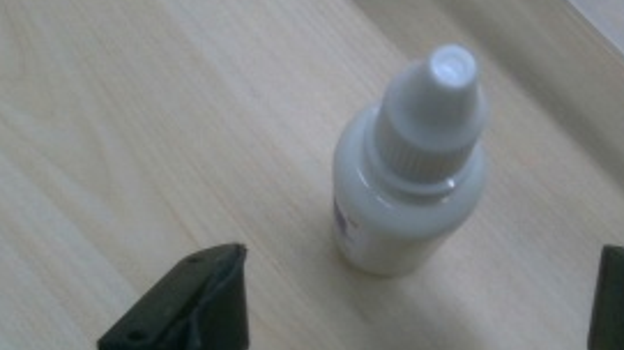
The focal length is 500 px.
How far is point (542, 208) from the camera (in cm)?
15.2
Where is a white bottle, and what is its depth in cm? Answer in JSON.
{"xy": [408, 164], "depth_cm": 8.1}
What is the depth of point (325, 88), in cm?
15.5
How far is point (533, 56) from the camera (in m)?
0.16
